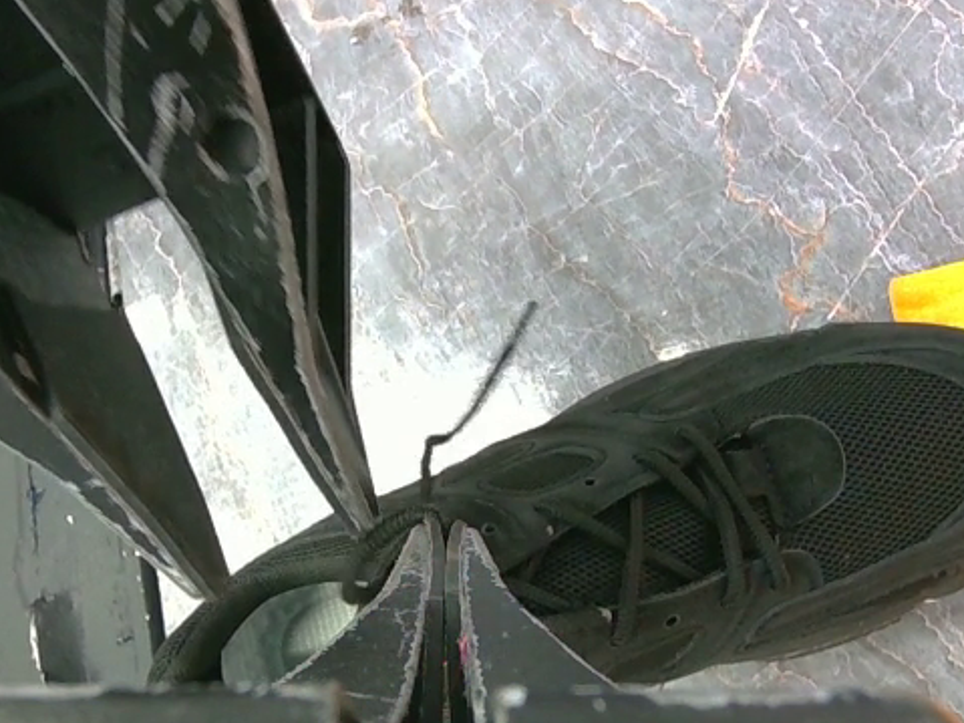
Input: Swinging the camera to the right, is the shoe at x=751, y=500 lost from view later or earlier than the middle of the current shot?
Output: later
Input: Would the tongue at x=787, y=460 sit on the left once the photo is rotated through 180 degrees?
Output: yes
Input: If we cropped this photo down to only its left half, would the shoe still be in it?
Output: no
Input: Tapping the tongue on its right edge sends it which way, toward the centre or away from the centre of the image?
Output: toward the centre
